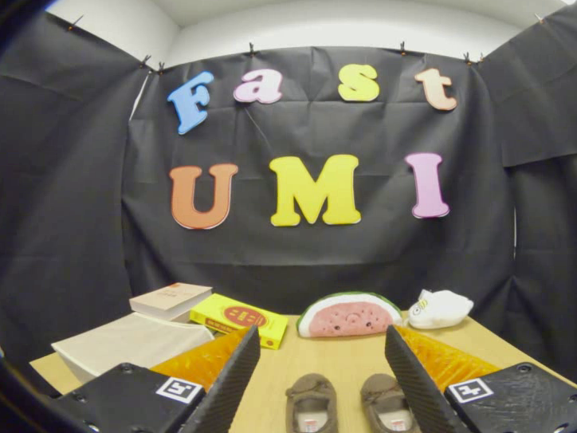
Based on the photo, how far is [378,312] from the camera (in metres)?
0.64

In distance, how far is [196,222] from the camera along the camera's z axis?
1096mm

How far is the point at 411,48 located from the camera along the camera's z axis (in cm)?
102.6

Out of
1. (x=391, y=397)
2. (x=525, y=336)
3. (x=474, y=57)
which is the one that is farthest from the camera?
(x=474, y=57)

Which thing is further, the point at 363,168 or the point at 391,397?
the point at 363,168

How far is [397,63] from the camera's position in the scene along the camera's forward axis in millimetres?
1030

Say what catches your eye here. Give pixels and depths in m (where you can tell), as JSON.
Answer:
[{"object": "pale box", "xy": [130, 343]}, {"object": "yellow box", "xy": [239, 319], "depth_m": 0.672}, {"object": "watermelon-slice cushion", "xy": [350, 316], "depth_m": 0.643}, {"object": "white toy", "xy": [440, 308], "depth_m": 0.578}, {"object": "desk", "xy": [333, 358], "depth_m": 0.536}, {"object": "book", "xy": [170, 299], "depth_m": 0.717}]

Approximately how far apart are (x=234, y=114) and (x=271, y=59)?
1.397ft

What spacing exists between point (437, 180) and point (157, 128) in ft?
4.62

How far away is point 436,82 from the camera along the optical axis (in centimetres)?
97.2

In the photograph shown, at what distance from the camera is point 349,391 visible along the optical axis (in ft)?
1.26

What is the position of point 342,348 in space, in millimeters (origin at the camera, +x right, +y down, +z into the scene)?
(127, 403, 590)

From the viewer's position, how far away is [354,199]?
1.00 m

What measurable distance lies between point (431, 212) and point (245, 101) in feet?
3.36

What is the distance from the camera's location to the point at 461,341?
48.1cm

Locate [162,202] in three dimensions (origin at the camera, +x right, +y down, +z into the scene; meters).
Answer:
(-0.609, -0.075, 1.130)

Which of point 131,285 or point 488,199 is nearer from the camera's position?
point 488,199

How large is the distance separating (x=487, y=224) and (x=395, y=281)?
494 mm
